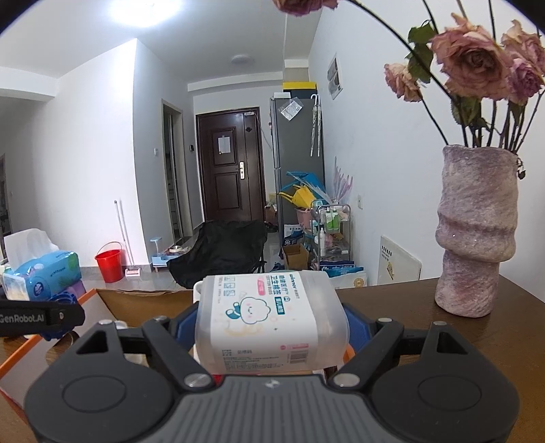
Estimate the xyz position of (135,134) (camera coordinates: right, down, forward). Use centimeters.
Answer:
(-148.3, -120.2, 223.9)

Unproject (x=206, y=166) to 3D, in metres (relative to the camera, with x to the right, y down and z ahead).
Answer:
(-1.233, -1.478, 4.424)

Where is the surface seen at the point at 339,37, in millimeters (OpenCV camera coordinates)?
(509, -1620, 1429)

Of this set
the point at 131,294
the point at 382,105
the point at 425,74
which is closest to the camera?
the point at 425,74

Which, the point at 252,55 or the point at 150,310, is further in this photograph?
the point at 252,55

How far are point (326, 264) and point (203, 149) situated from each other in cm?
357.9

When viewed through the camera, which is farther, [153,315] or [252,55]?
[252,55]

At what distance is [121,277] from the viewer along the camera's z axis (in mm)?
2479

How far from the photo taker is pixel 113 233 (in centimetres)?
245.7

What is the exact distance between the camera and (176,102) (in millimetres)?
3340

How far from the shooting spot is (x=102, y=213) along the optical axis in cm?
238.4

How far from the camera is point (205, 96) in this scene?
3954 millimetres

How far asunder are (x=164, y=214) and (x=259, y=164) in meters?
2.070

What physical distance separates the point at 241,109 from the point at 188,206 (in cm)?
200.1

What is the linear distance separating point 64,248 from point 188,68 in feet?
10.475

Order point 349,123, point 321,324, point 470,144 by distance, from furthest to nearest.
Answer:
1. point 349,123
2. point 470,144
3. point 321,324

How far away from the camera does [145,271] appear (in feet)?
8.605

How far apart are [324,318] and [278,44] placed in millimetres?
3678

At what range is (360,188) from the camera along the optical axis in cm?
161.7

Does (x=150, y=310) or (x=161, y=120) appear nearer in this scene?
(x=150, y=310)

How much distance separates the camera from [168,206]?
323.0 cm

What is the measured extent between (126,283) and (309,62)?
11.695 ft

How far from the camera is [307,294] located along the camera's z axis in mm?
135
